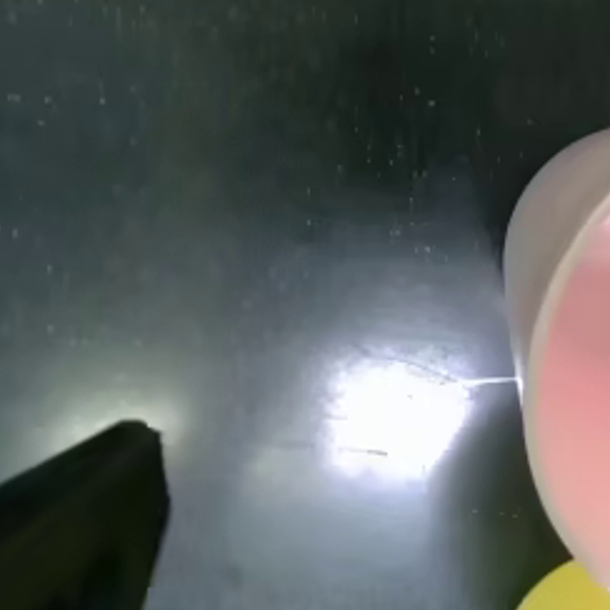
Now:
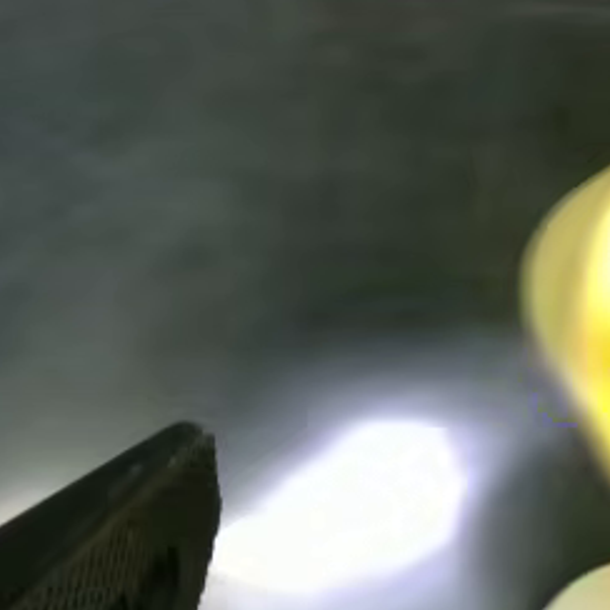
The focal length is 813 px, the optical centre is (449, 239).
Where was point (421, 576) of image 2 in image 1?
out of view
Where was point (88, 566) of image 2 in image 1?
on the gripper
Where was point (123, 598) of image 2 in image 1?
on the gripper
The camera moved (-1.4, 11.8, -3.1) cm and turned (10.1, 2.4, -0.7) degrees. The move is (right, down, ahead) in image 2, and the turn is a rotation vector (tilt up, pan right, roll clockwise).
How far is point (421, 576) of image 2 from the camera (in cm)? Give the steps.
Same point in image 1: out of view, so can't triangulate
Depth ≈ 20.7 cm
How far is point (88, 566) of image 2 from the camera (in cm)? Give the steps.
Same point in image 1: it moves with the camera, so can't triangulate
Depth ≈ 7.3 cm
